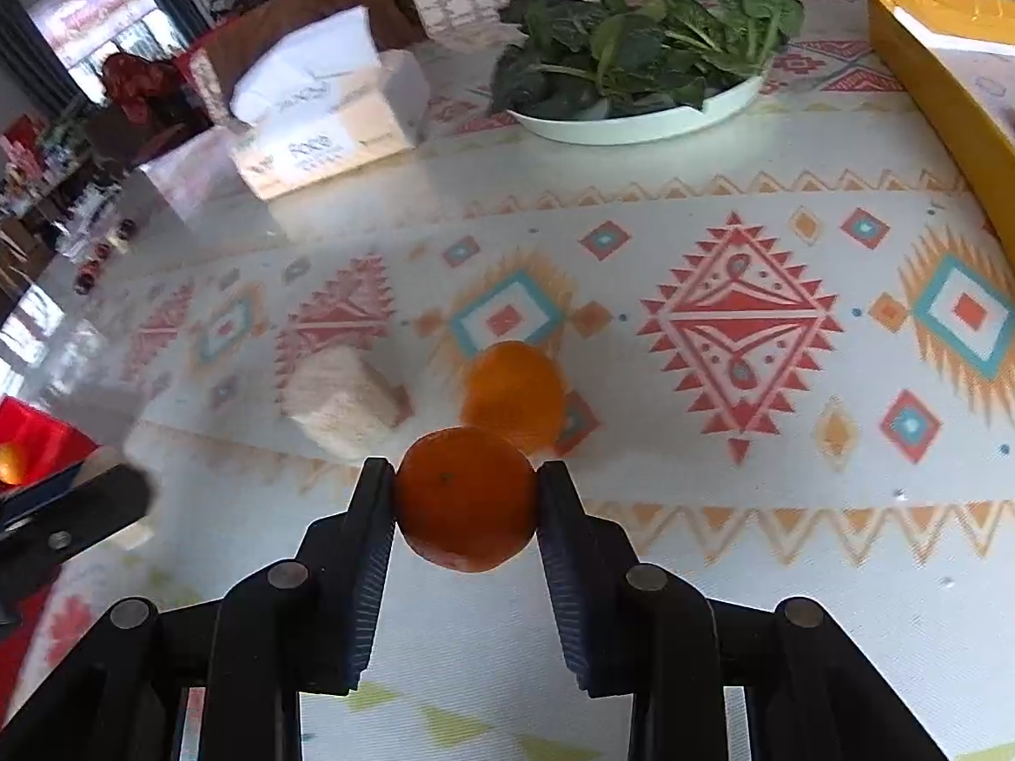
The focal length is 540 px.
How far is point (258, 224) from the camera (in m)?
0.390
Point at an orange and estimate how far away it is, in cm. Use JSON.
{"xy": [466, 499], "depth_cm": 10.5}
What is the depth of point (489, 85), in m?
0.387
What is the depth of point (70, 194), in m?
3.304
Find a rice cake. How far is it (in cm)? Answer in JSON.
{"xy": [346, 401], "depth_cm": 18.0}
